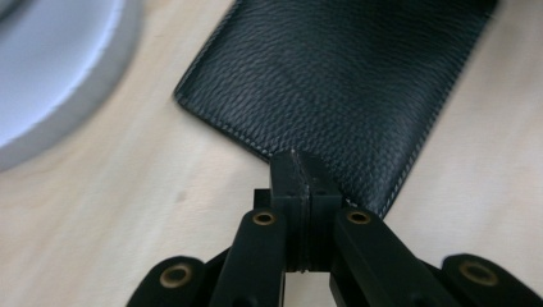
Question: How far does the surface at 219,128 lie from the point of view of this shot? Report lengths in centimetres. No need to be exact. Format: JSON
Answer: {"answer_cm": 12}

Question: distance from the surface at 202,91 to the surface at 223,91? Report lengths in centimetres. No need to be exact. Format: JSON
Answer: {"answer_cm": 1}

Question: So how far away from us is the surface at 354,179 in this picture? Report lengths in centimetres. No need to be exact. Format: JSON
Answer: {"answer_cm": 11}

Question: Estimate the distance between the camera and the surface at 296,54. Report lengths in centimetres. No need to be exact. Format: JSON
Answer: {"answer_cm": 13}

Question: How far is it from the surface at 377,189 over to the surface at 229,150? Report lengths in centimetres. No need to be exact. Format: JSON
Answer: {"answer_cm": 6}

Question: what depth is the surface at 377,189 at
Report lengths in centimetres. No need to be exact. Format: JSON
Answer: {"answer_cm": 12}

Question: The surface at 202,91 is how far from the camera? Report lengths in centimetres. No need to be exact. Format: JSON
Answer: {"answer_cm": 12}

